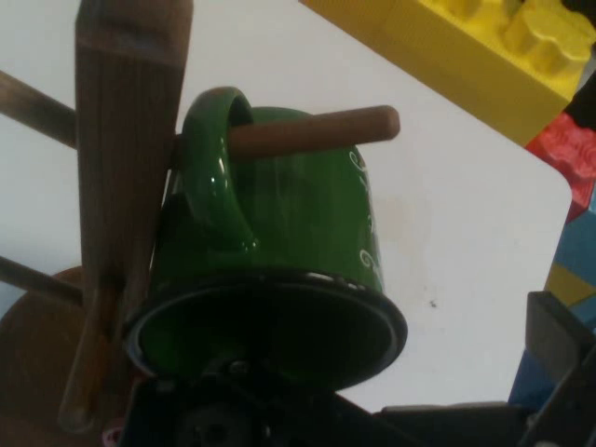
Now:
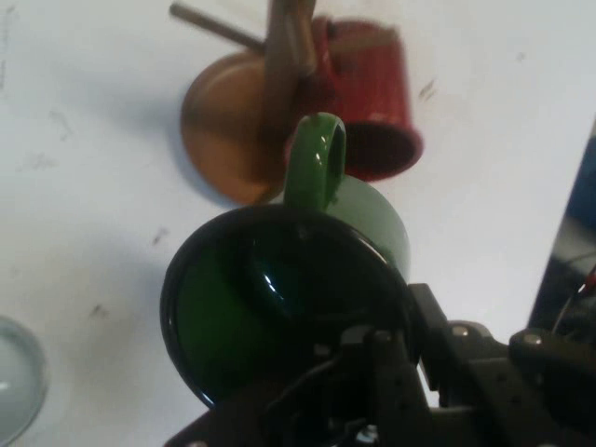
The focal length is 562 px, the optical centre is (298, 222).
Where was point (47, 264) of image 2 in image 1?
out of view
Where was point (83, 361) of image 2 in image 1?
out of view
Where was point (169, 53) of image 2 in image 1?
out of view
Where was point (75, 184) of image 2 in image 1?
out of view
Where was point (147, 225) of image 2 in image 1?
out of view
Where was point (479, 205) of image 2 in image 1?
out of view
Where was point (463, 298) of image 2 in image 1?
out of view
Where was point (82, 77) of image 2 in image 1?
out of view
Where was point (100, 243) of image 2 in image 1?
out of view
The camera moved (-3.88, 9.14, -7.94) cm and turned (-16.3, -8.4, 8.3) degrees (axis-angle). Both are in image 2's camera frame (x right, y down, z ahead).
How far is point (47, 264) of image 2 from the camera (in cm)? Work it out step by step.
Same point in image 1: out of view, so can't triangulate
Depth by eye: about 41.8 cm
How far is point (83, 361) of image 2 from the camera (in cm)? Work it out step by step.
Same point in image 1: out of view, so can't triangulate
Depth by eye: about 40.8 cm
